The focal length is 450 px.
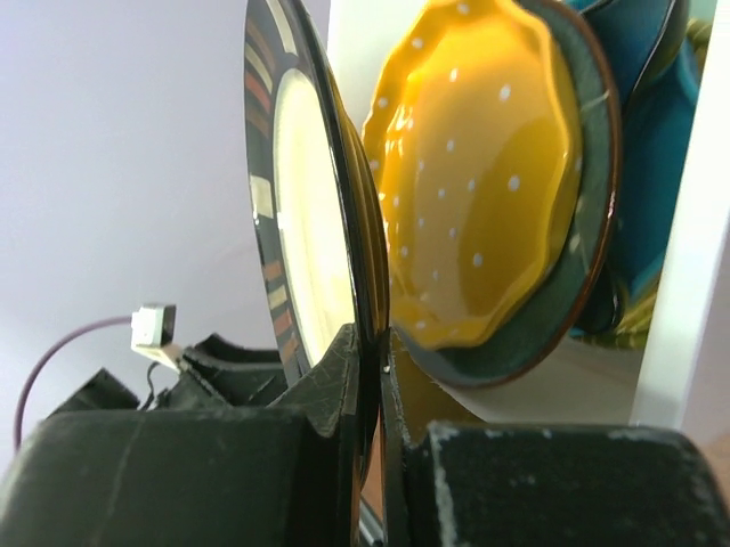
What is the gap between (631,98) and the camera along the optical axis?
0.18 m

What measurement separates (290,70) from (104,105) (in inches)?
20.23

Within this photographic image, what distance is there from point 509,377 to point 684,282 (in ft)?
0.36

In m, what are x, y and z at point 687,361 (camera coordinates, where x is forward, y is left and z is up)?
(0.113, -0.080, -0.021)

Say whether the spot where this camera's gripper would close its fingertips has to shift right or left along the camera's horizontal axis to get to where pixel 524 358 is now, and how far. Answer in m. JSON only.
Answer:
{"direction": "right", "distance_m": 0.070}

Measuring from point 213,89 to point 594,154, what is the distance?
23.14 inches

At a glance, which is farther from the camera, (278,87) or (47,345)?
(47,345)

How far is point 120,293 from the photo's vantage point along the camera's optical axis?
2.066 ft

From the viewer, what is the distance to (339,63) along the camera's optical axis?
12.80 inches

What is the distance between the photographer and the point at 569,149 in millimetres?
179

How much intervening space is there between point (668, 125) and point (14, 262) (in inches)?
27.43

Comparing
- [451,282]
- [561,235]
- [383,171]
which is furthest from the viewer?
[383,171]

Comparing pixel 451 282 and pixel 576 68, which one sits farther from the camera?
pixel 451 282

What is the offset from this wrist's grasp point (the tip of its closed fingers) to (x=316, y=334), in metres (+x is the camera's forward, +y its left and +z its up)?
(0.093, 0.030, -0.011)

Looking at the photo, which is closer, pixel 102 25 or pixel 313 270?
pixel 313 270

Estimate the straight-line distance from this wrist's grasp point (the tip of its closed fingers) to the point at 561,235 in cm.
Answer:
10.1

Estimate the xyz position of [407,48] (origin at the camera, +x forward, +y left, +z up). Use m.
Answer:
(0.278, -0.021, 0.145)

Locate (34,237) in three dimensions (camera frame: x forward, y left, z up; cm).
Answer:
(56.8, 43.5, 5.5)

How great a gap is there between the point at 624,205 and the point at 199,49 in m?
0.60

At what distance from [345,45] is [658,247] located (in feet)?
0.82

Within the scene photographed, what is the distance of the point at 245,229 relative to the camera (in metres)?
0.69

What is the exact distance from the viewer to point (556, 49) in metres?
0.18

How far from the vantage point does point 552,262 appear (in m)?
0.20

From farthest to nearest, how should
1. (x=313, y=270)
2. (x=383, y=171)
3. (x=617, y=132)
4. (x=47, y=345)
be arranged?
(x=47, y=345) → (x=383, y=171) → (x=313, y=270) → (x=617, y=132)

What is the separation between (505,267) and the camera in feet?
0.73

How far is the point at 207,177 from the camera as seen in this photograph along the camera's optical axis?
2.123 ft

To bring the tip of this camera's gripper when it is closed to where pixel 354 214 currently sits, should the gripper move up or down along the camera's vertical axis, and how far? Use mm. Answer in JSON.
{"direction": "up", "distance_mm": 34}
